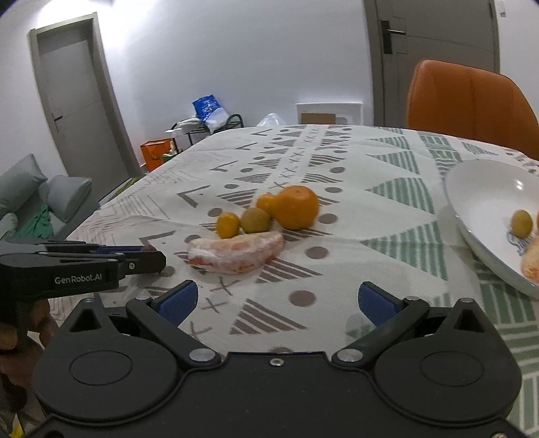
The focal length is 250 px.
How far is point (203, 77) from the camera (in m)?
1.784
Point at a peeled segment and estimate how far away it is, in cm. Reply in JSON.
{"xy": [240, 254], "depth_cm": 19.5}
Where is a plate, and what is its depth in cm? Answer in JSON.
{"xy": [485, 192], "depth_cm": 21.0}
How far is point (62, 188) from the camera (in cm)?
118.9
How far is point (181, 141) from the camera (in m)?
2.112
